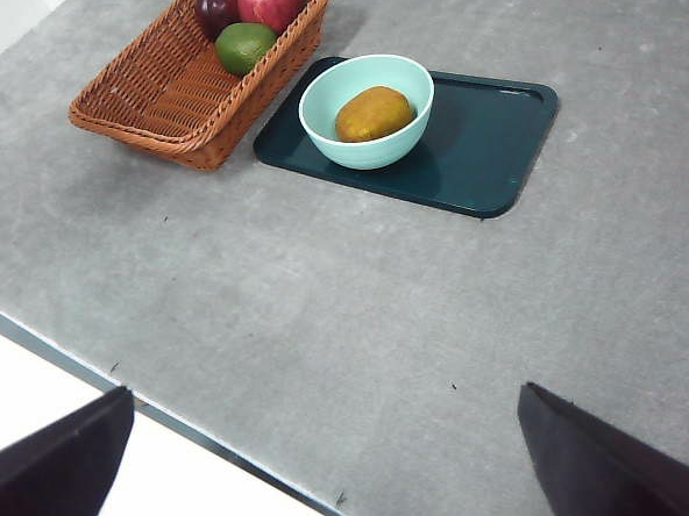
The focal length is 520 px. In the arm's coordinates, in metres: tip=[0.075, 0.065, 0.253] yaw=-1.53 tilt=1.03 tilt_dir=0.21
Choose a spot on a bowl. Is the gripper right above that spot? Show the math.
Bowl: at (369, 153)
Going straight down, the gripper lands: below the picture
Gap right in the picture ≈ -0.014 m
Gap up in the picture ≈ 0.301 m
Picture right, in the arm's axes = (cos(yaw), sin(yaw)) = (cos(-1.53), sin(-1.53)) = (0.041, -0.999)
Picture up, in the arm's axes = (-sin(yaw), cos(yaw)) = (0.999, 0.041)
Move = gap right × picture right + gap up × picture up = -0.014 × (0.041, -0.999) + 0.301 × (0.999, 0.041) = (0.300, 0.026) m
Target = tip + move = (0.075, 0.065) + (0.300, 0.026) = (0.375, 0.091) m
Distance to move = √(0.300² + 0.026²) = 0.301 m
Lined up (within 0.02 m)? 0.301 ≥ 0.02, so no
